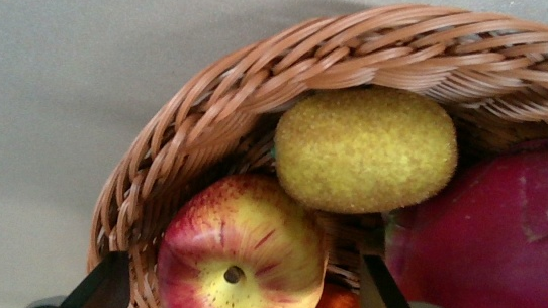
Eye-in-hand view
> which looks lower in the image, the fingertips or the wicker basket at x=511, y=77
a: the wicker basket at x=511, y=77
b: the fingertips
b
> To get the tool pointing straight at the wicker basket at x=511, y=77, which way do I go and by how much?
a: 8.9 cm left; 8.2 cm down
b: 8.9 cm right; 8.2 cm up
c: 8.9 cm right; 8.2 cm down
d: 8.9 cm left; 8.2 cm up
b
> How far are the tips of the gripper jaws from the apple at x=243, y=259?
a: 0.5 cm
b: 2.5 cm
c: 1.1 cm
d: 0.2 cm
b
